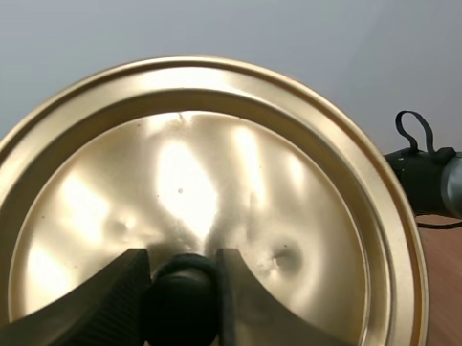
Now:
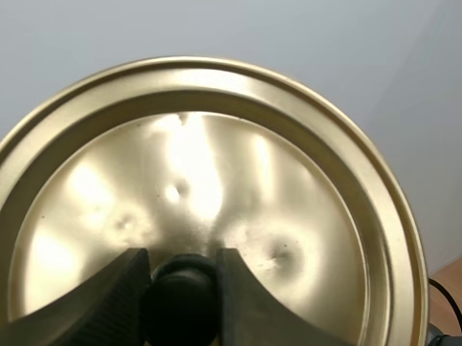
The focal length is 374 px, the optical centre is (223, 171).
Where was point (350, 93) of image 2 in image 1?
out of view
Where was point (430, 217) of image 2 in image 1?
[450, 120]
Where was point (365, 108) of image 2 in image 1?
out of view
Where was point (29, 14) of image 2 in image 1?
out of view
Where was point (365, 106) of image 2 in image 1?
out of view
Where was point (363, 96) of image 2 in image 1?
out of view
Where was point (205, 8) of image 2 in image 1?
out of view
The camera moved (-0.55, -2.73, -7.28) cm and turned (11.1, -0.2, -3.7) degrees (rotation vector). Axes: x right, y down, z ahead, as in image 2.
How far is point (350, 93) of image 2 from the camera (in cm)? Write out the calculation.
Same point in image 1: out of view, so can't triangulate
Depth ≈ 53.6 cm
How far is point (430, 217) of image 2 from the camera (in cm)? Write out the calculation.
Same point in image 1: (450, 120)
Lens distortion: small
With the camera's turn undone = (450, 120) rotated by (-11.1, 0.2, 3.7) degrees = (451, 207)
Disparity in x = 451 - 430 = 21 px
Pixels from centre = 451 - 223 = 228 px
Depth = (focal length * move right - pixels from centre * move ahead) / disparity = (374 * (-0.55) - 228 * (-7.28)) / 21 = (-205.7 - (-1659.84)) / 21 = 1454.14 / 21 = 69.2 cm
